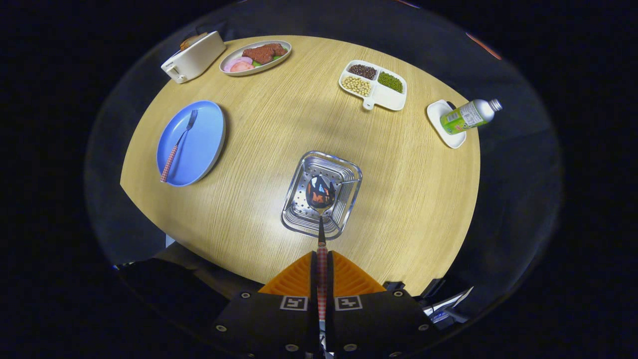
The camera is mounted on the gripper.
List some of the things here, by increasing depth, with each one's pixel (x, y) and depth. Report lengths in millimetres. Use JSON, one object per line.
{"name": "blue plate", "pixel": [199, 149], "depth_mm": 256}
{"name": "white divided plate", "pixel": [381, 95], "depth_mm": 281}
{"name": "white divided plate", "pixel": [439, 108], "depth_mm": 297}

